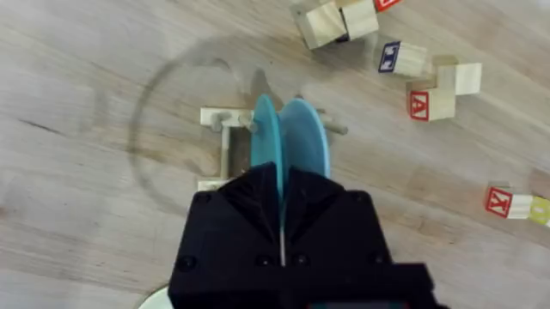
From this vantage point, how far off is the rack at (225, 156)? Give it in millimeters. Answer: 295
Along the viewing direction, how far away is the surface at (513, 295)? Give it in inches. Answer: 17.1
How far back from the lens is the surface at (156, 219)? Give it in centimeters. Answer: 30.4
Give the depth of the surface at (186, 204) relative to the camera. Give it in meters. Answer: 0.307
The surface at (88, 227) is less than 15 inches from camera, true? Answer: Yep
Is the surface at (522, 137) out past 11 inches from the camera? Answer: Yep
